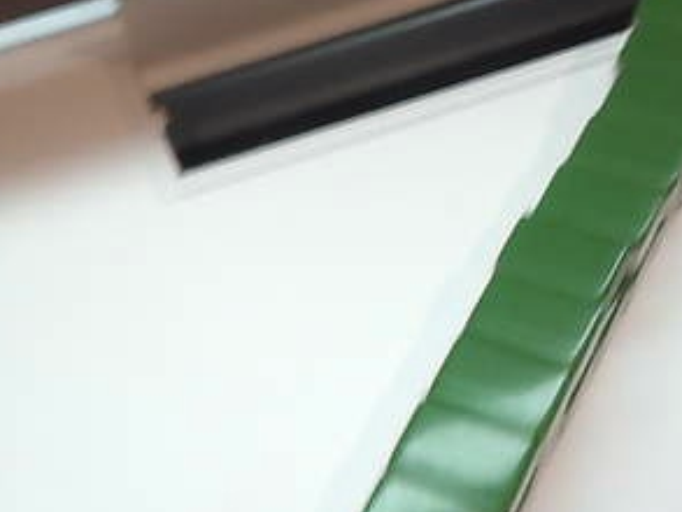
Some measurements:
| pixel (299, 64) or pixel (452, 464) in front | Pixel (452, 464) |
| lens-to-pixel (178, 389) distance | 44.3 centimeters |
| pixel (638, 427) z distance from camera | 42.2 centimeters |
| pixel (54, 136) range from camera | 55.2 centimeters |
